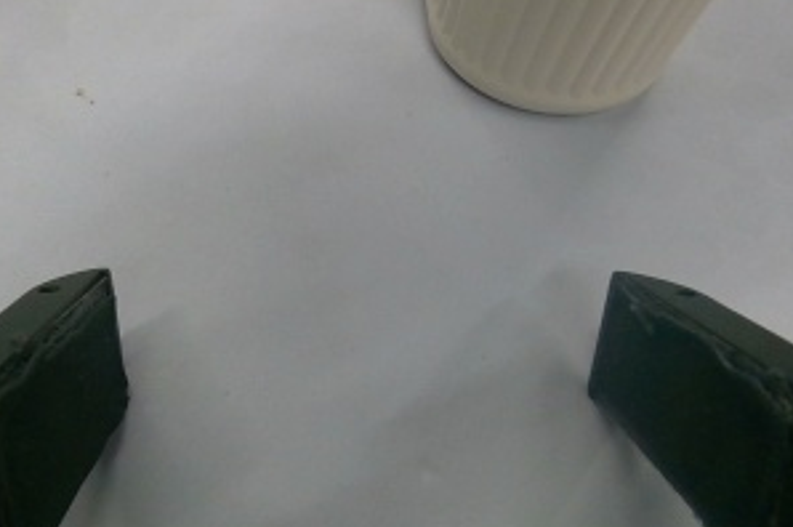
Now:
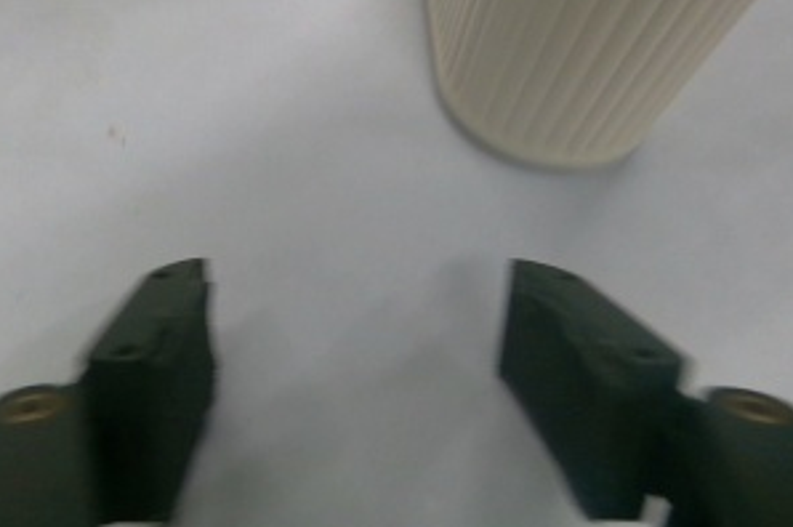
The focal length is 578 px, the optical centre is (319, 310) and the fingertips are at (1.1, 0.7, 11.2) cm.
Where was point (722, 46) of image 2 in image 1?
out of view
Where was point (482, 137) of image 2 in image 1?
[481, 82]
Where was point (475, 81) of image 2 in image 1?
[470, 22]
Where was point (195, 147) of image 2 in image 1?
[168, 104]
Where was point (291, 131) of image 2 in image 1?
[271, 82]
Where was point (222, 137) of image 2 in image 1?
[197, 91]
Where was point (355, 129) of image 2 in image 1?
[339, 77]
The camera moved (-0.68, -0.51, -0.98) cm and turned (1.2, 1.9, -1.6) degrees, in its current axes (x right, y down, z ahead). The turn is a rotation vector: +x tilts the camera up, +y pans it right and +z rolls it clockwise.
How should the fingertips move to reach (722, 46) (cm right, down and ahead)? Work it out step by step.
Same point in image 1: out of view, so can't triangulate
Depth ≈ 15.9 cm
Right of the camera = (x - centre x) × depth / focal length = (722 - 319) × 15.9 / 578 = 11.1 cm
Down from the camera = (y - centre y) × depth / focal length = (46 - 310) × 15.9 / 578 = -7.3 cm
Offset = (right, down, depth) - fingertips = (11.1, -7.3, 15.9) - (1.1, 0.7, 11.2) = (10.0, -8.0, 4.7) cm
Would closing now pinch that exact spot? no
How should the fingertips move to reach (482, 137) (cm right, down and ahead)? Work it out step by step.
Same point in image 1: (481, 82)
Lens distortion: small
With the camera's turn undone = (481, 82) rotated by (-1.2, -1.9, 1.6) degrees = (465, 102)
Disparity in y = 102 - 137 = -35 px
Pixels from centre = 102 - 310 = -208 px
Depth = (focal length × move down - pixels from centre × move ahead) / disparity = (578 × (-0.51) - (-208) × (-0.98)) / (-35) = (-294.78 - 203.84) / (-35) = -498.62 / (-35) = 14.2 cm
Right of the camera = (x - centre x) × depth / focal length = (482 - 319) × 14.2 / 578 = 4.0 cm
Down from the camera = (y - centre y) × depth / focal length = (137 - 310) × 14.2 / 578 = -4.3 cm
Offset = (right, down, depth) - fingertips = (4.0, -4.3, 14.2) - (1.1, 0.7, 11.2) = (2.9, -5.0, 3.0) cm
Would closing now pinch that exact spot? no
